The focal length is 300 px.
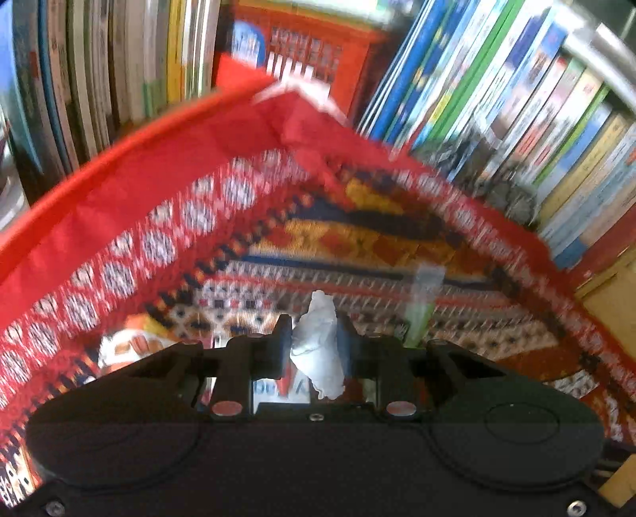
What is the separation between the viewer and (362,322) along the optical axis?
209 mm

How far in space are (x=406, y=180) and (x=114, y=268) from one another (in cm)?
28.2

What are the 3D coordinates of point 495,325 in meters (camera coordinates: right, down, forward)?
(0.166, 0.069, 0.232)

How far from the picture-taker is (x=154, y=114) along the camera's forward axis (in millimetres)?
307

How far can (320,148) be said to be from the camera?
10.96 inches

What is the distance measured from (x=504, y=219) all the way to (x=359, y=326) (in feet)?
0.732

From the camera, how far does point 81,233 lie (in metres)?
0.173

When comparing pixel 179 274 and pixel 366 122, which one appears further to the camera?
pixel 366 122

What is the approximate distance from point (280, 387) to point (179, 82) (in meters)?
0.369

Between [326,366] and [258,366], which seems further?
[326,366]

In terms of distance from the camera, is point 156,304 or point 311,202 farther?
point 311,202

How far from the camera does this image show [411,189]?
29.7 centimetres

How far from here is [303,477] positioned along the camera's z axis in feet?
0.131

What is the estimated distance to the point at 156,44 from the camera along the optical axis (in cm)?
24.0

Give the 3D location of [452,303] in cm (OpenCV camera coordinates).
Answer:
(11.8, 4.5, 23.6)

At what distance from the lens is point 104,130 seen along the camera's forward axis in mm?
247

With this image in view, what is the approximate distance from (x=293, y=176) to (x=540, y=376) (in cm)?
31.2

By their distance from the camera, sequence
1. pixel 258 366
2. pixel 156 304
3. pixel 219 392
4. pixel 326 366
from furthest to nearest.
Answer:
pixel 156 304 > pixel 326 366 > pixel 258 366 > pixel 219 392

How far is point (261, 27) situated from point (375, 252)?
306mm

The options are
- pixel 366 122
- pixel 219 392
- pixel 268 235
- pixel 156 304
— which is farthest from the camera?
pixel 366 122

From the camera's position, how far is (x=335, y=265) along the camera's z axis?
23.1 centimetres

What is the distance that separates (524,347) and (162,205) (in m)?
0.345

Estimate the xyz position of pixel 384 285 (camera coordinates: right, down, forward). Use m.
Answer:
(0.054, 0.028, 0.230)
